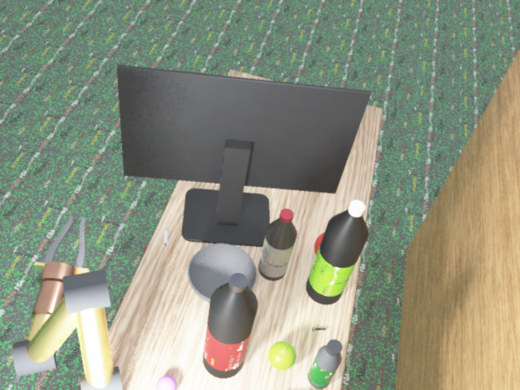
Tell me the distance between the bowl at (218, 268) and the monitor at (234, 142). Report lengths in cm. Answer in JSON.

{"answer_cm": 31}

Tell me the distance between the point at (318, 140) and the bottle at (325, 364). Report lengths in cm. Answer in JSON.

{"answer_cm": 47}

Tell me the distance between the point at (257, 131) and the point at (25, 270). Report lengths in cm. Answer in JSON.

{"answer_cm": 122}

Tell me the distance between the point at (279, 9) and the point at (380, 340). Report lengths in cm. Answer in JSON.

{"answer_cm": 211}

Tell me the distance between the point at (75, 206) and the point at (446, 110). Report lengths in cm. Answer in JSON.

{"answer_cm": 188}

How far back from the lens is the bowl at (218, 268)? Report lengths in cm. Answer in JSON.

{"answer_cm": 137}

